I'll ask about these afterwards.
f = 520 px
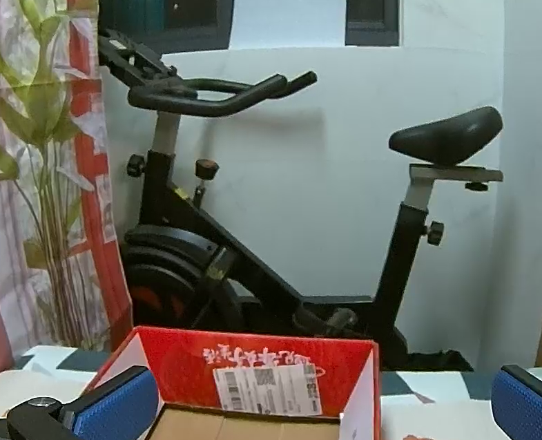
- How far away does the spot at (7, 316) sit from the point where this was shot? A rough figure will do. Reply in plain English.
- Seen from the camera, the spot at (7, 316) lies at a depth of 0.8m.
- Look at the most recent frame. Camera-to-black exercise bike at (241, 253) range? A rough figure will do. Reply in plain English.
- The picture puts the black exercise bike at (241, 253) at a depth of 1.2m.
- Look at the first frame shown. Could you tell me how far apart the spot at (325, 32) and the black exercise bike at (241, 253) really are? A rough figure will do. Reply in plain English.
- In the real scene, the spot at (325, 32) and the black exercise bike at (241, 253) are separated by 0.7m, point to point.
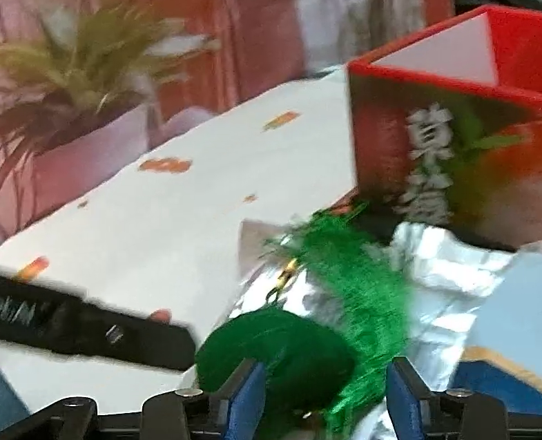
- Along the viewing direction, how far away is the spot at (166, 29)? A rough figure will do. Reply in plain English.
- In this image, the depth of the spot at (166, 29) is roughly 0.5m.
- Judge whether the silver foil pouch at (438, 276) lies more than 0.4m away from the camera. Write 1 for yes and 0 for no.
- 0
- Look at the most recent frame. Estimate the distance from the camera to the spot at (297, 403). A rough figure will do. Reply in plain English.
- The estimated depth of the spot at (297, 403) from the camera is 0.2m.
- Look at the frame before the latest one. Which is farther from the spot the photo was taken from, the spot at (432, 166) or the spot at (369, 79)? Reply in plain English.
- Comparing the spot at (432, 166) with the spot at (369, 79), the object at greater depth is the spot at (369, 79).
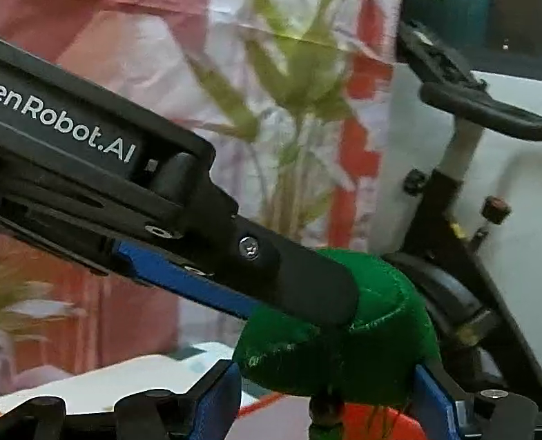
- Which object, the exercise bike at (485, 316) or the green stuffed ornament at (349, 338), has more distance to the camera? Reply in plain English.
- For the exercise bike at (485, 316) versus the green stuffed ornament at (349, 338), the deeper object is the exercise bike.
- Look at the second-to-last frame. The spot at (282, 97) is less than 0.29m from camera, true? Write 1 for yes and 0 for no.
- 0
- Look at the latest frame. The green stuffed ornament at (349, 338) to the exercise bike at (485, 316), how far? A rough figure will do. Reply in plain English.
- As the crow flies, the green stuffed ornament at (349, 338) to the exercise bike at (485, 316) is 0.8m.
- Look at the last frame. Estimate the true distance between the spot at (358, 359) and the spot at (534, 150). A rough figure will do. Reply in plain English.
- Taking depth into account, the spot at (358, 359) and the spot at (534, 150) are 1.1m apart.
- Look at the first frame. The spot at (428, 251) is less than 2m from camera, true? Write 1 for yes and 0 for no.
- 1
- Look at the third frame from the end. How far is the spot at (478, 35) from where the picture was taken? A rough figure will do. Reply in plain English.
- The estimated depth of the spot at (478, 35) from the camera is 1.2m.
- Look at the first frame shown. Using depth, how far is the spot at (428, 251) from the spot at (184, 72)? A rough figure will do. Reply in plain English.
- In the real scene, the spot at (428, 251) and the spot at (184, 72) are separated by 0.8m, point to point.
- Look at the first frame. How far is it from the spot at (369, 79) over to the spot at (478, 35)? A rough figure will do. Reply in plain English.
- A straight line from the spot at (369, 79) to the spot at (478, 35) would be 0.3m long.
